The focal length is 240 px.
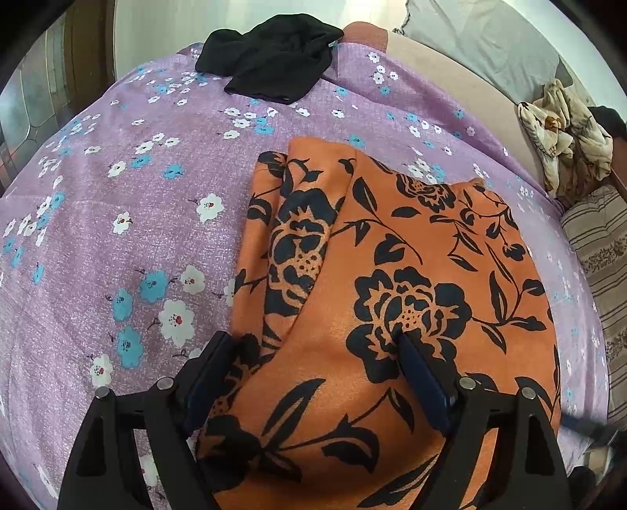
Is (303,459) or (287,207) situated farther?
(287,207)

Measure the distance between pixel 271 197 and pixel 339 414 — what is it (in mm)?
117

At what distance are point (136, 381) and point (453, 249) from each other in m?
0.198

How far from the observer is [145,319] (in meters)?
0.112

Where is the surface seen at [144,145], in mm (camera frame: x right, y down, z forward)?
(-187, -138, 195)

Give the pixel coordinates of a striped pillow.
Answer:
(604,243)

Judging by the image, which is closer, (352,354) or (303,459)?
(303,459)

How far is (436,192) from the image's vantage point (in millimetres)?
169

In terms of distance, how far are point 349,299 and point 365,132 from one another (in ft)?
0.986

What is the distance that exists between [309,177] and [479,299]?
0.120 metres

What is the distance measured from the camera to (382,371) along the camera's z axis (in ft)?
0.282

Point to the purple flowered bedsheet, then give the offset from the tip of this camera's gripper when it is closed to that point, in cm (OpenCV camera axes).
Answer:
(118,235), offset (-14.3, -5.9, 0.4)

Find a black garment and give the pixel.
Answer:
(270, 59)

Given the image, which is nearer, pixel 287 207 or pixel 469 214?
pixel 287 207

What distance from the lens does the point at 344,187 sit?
0.433 ft

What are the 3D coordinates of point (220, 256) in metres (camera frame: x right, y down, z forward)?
(-0.059, -0.008, 0.146)

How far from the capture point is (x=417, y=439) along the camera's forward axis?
6.8cm

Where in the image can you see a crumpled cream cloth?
(568, 130)

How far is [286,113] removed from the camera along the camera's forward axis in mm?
282

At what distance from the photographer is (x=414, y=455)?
0.064 metres

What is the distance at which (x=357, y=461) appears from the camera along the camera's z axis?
0.065 metres
